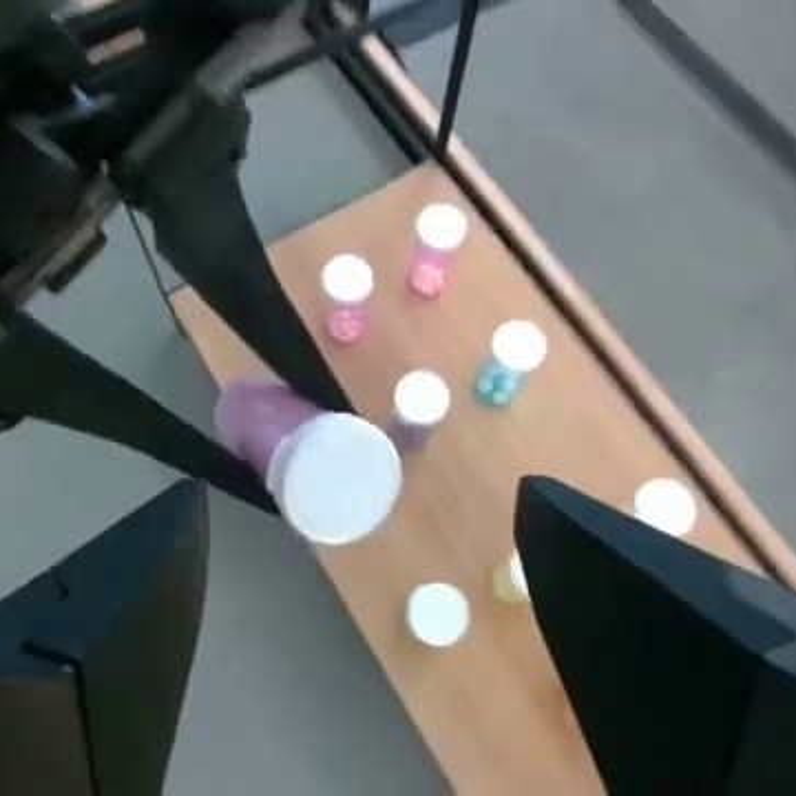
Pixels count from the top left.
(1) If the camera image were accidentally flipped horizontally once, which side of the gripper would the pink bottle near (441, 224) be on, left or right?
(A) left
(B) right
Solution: (A)
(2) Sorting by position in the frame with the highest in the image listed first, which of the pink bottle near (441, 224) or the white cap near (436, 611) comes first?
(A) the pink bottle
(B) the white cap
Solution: (A)
